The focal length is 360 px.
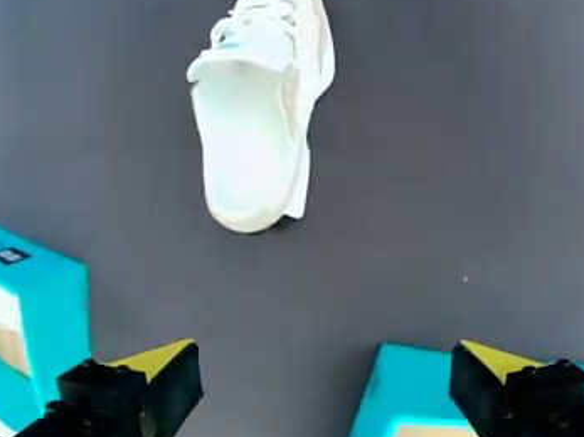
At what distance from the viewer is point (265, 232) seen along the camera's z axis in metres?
0.40

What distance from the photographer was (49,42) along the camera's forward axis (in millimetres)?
406

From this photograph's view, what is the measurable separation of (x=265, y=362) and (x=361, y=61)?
377 millimetres

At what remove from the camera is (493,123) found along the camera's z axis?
347 mm

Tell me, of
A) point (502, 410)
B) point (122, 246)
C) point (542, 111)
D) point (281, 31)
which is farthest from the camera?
point (122, 246)

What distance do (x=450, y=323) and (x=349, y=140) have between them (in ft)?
0.81

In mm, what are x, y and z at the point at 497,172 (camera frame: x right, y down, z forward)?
(232, -53, 354)

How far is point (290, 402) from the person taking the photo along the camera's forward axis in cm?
43.1

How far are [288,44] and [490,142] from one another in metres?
0.25

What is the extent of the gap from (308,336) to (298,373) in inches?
2.24

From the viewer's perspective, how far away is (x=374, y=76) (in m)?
0.36

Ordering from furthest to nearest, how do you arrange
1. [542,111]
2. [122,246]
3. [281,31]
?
[122,246], [542,111], [281,31]

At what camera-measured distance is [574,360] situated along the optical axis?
0.37m

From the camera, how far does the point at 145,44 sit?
38.8 cm

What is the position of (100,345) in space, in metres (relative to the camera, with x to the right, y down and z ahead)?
(-0.296, 0.192, 0.462)

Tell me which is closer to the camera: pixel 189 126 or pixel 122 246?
pixel 189 126

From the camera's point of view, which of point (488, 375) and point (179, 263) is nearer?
point (488, 375)

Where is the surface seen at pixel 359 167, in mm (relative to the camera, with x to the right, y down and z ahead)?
(72, -55, 376)

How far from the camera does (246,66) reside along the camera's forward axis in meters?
0.25

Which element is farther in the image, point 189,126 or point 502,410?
point 189,126

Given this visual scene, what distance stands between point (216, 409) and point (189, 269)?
0.692ft

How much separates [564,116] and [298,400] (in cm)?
50.2

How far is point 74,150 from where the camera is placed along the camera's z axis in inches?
16.60
